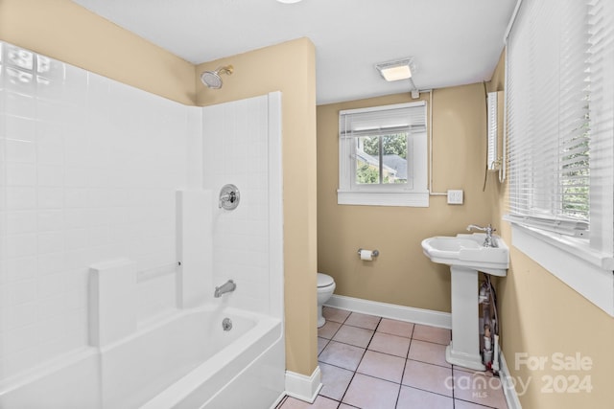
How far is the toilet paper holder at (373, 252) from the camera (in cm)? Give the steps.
Endpoints: (357, 251), (379, 253)
Real span ~ 21.5 cm
Span in pixels = sqrt((379 - 357)**2 + (253 - 251)**2) = 22 px
Focal length ~ 300 px
Distance = focal length * real span / span in pixels = 300 * 21.5 / 22 = 293.2 cm
